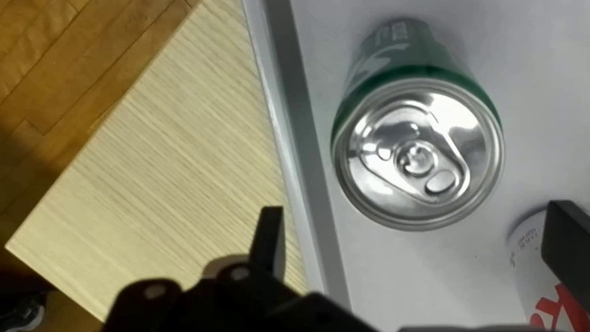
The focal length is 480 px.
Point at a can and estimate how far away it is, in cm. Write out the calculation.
Location: (417, 144)
Opposite edges: (344, 191), (472, 77)
Size in the image = √((472 − 344)² + (191 − 77)²) = 171 px
Physical size ≈ 5.2 cm
Distance from the camera = focal length × physical size ÷ size in the image = 480 × 5.2 ÷ 171 = 14.6 cm
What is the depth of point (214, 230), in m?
0.305
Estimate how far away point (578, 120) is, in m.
0.243
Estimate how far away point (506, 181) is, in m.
0.262
